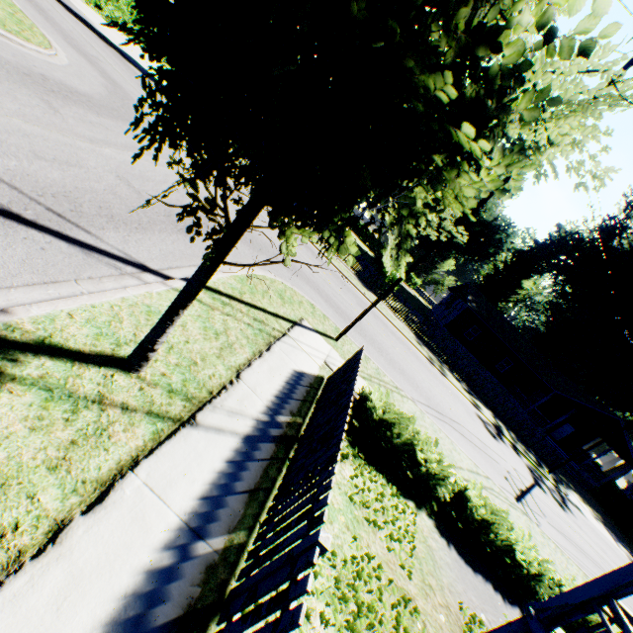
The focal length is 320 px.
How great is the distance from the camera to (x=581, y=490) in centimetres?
2795

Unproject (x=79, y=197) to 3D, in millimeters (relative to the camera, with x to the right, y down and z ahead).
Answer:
(-4304, -2165, 5750)

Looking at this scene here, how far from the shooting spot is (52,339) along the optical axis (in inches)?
133

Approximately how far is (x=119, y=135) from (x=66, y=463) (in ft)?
32.9

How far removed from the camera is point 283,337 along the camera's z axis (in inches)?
289

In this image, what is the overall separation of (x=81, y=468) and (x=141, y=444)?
57 centimetres

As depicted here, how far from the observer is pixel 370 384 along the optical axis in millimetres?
9203

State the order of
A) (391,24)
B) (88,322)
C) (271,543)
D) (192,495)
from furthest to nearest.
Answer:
(88,322), (192,495), (271,543), (391,24)

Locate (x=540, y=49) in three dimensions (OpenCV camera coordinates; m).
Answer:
(1.41, -1.68, 2.00)

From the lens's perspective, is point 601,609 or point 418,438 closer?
point 601,609

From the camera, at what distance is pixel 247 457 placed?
414cm

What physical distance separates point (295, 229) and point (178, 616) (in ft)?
10.6

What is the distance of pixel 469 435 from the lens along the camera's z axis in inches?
533

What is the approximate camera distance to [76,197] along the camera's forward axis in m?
5.69

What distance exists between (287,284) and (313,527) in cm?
815

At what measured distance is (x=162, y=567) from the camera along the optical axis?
8.77ft

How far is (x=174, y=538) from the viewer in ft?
9.46

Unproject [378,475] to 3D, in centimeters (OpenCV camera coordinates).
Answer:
(122, 312, 623)

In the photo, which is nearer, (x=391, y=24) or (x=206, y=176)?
(x=391, y=24)

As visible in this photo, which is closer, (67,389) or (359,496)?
(67,389)

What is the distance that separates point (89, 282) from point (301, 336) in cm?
469

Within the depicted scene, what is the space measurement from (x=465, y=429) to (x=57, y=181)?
51.1 feet

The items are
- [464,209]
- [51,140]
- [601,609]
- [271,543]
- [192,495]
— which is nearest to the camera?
[464,209]
